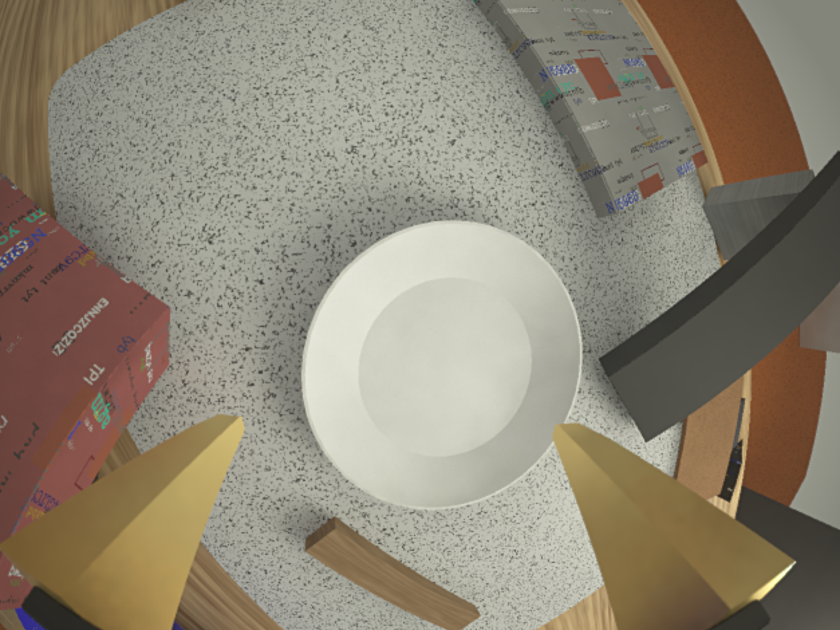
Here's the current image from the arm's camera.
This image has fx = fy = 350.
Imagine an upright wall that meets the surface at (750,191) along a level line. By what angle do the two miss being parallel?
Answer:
0 deg
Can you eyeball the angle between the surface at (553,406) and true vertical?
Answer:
61 deg
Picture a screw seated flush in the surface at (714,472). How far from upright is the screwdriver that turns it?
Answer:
16 deg
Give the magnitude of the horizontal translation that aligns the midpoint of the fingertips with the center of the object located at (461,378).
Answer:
1.6 inches
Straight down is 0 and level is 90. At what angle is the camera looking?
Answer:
15 deg
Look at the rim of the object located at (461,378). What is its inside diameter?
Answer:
5.5 inches
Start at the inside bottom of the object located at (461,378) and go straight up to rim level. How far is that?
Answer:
0.5 inches
